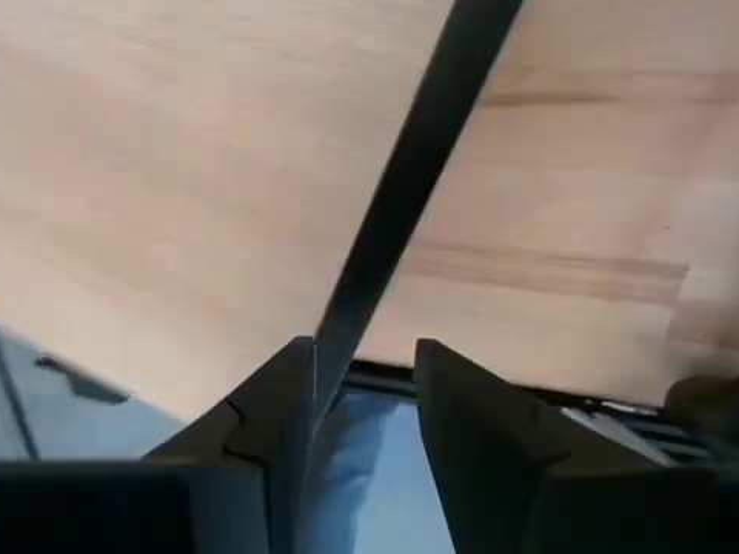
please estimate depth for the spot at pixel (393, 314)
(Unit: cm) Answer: Estimated at 32.7 cm.
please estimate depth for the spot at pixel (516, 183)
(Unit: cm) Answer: Estimated at 27.5 cm.
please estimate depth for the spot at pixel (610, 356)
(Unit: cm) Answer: Estimated at 31.0 cm.
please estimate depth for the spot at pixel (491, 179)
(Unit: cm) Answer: Estimated at 27.6 cm.
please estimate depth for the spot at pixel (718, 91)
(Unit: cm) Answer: Estimated at 24.0 cm.
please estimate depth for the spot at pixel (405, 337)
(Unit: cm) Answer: Estimated at 33.3 cm.
